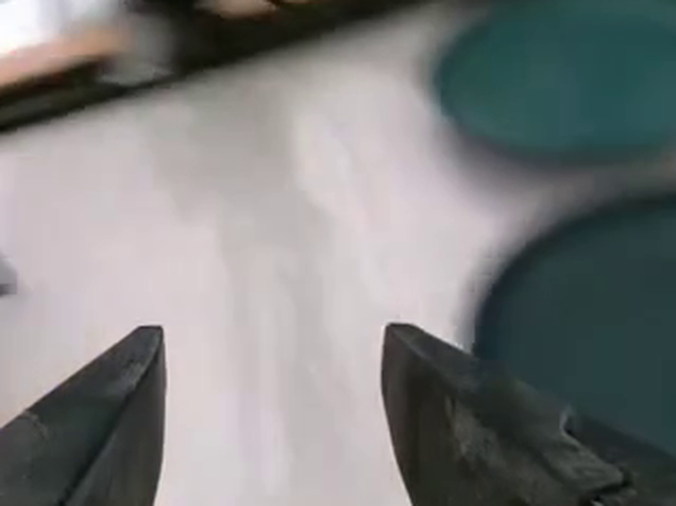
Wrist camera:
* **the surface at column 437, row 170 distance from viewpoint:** 469 mm
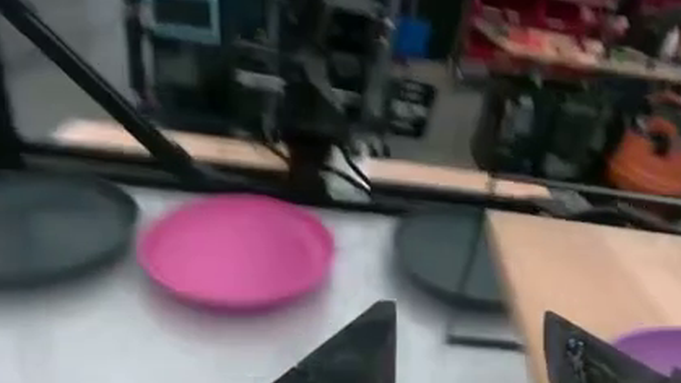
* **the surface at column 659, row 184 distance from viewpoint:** 2582 mm
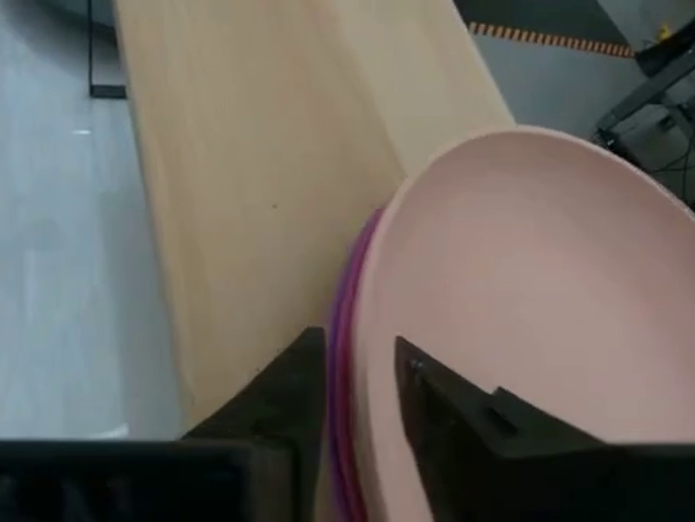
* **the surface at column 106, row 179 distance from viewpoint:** 298 mm
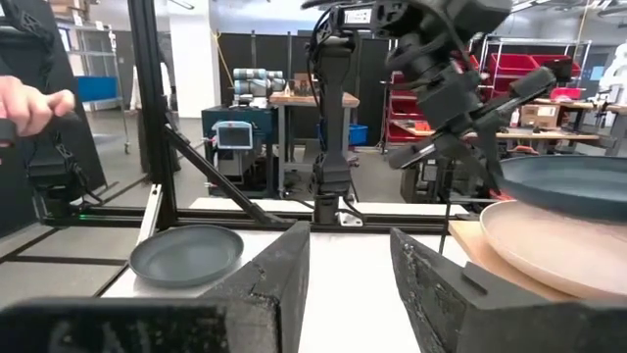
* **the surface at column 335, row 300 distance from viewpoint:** 500 mm
